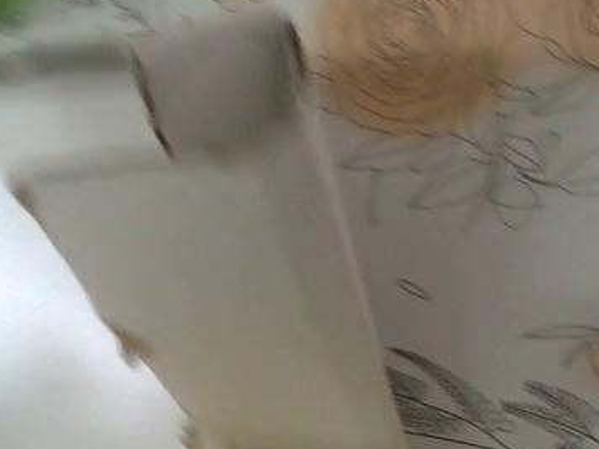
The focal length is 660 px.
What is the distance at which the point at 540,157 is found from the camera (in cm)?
12.5

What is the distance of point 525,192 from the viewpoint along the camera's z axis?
0.415 feet

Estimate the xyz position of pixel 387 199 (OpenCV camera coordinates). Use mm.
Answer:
(19, -5, 139)

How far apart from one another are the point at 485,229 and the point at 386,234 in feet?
0.07

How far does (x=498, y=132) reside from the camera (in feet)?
0.42

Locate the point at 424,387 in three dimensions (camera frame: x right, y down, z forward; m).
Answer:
(0.027, 0.035, 0.138)

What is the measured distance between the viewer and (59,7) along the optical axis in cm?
17.6

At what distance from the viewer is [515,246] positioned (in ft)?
0.42

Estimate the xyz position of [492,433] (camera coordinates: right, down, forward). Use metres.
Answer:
(0.040, 0.043, 0.132)

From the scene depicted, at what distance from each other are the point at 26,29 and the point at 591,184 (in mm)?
148

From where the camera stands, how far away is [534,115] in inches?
4.93

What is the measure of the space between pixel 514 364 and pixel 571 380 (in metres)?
0.01

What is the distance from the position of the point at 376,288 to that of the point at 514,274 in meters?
0.03

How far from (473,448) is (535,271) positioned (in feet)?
0.13

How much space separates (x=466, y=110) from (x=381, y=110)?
0.02m

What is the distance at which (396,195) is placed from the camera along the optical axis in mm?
138

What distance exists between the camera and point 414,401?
0.457 ft

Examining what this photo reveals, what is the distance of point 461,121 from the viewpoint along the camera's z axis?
131 millimetres
